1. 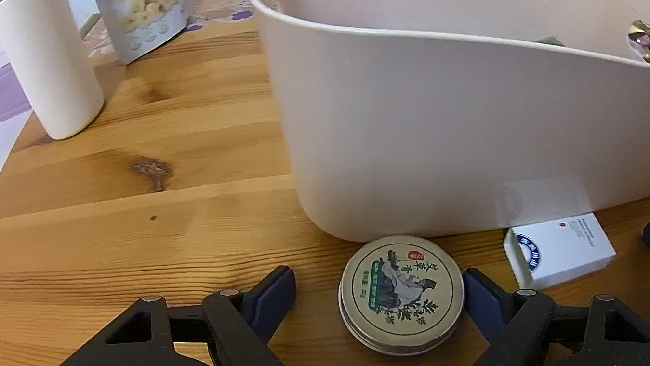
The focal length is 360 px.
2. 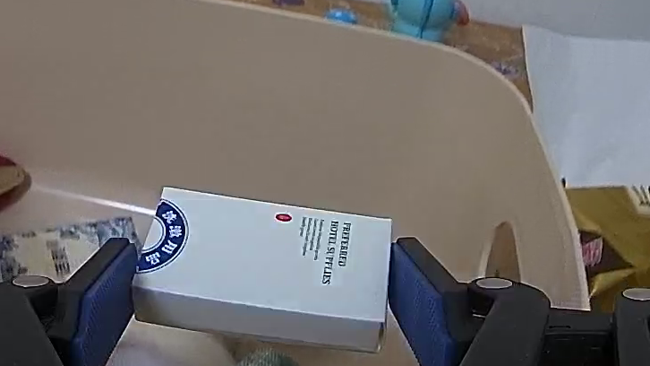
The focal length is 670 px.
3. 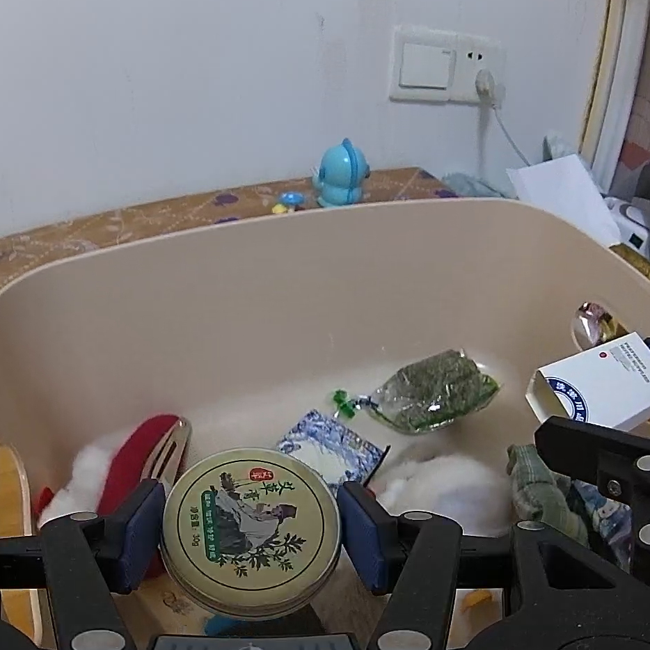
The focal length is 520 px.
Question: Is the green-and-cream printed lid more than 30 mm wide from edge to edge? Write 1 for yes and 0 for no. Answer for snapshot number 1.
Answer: 1

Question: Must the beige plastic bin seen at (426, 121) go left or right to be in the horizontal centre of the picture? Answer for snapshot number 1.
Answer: left

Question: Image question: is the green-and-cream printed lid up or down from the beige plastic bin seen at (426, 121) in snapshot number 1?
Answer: down

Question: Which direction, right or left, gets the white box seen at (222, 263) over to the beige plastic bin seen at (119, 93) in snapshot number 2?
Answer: left

